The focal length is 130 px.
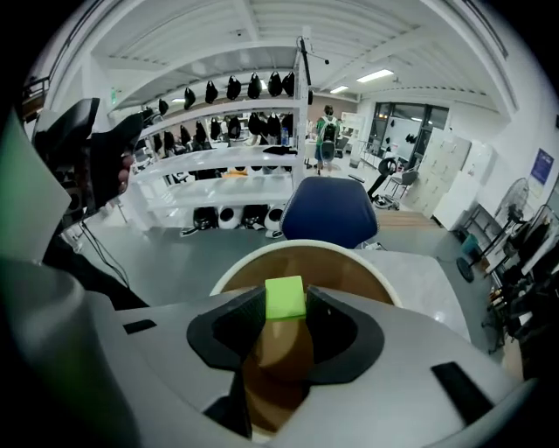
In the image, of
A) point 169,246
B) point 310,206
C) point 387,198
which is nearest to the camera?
point 310,206

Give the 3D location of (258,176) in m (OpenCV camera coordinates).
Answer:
(-0.368, -0.595, 1.614)

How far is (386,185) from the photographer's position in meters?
3.01

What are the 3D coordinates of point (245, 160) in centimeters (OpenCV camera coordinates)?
(-32.5, -49.4, 96.4)

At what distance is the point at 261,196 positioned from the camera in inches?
49.60

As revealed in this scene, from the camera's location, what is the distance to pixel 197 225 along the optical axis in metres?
1.38

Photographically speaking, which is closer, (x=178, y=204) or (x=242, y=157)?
(x=242, y=157)

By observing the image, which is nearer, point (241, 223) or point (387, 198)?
point (241, 223)

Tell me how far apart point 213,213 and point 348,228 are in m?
1.52

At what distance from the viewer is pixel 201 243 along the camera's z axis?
1247mm

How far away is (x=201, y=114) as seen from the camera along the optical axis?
26.89 inches

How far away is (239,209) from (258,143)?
2.661 ft

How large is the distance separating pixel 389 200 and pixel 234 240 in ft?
9.79

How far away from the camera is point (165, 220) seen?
1.49 m

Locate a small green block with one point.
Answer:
[283,298]

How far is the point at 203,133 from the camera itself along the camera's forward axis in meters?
1.26

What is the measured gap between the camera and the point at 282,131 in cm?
118.5

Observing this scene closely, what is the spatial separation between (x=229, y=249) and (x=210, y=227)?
45.1 centimetres
